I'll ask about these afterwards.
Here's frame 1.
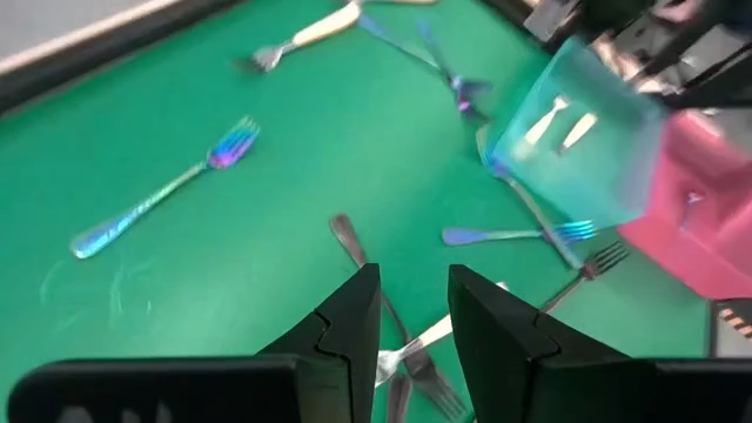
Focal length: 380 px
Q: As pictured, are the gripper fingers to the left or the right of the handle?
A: Right.
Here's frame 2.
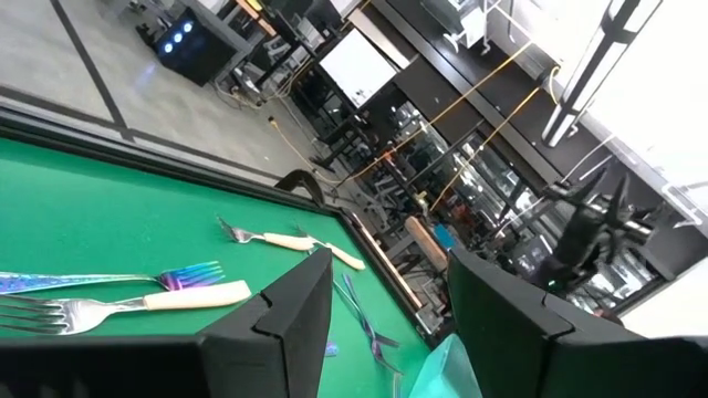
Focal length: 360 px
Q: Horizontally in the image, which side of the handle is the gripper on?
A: Right.
